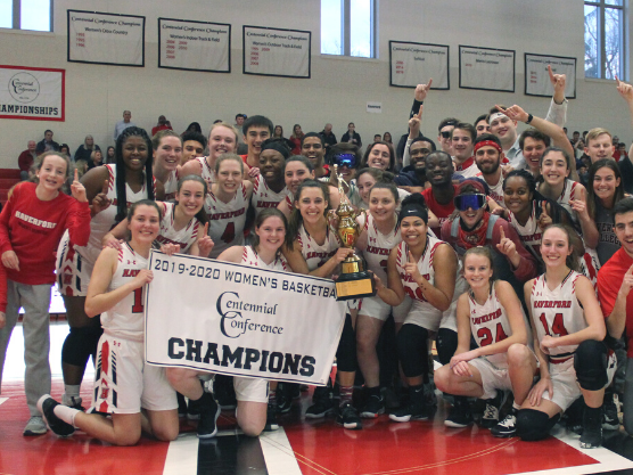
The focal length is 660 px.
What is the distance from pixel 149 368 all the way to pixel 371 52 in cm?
1566

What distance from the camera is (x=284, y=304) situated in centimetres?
457

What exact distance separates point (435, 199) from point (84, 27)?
13.6 m

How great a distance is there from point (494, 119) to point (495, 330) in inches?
102

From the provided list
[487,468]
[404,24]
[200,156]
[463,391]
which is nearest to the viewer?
[487,468]

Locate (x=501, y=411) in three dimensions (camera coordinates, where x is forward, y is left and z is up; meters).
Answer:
(4.50, -1.28, -1.20)

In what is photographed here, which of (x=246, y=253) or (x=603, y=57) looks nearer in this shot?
(x=246, y=253)

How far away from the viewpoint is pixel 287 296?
4573 mm

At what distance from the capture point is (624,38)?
20316 millimetres

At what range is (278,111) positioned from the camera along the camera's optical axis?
17.6 m

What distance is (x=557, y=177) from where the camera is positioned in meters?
4.76

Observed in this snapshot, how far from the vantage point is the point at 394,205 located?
4.66m

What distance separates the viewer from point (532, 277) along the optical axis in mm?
4690

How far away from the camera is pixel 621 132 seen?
66.3 feet

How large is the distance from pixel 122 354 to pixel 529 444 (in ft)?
8.51

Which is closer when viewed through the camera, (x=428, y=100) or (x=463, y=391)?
(x=463, y=391)

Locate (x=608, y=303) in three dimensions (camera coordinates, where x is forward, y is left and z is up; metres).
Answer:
(4.15, -1.87, -0.42)

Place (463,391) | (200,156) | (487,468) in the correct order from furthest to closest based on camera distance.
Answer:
(200,156) > (463,391) > (487,468)

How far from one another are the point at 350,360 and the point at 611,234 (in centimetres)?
210

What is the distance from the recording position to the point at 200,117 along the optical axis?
1719 cm

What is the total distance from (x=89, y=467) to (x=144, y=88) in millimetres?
14223

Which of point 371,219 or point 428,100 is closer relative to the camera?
point 371,219

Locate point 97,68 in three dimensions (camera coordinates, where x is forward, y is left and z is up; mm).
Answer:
(16449, 5366, 4134)
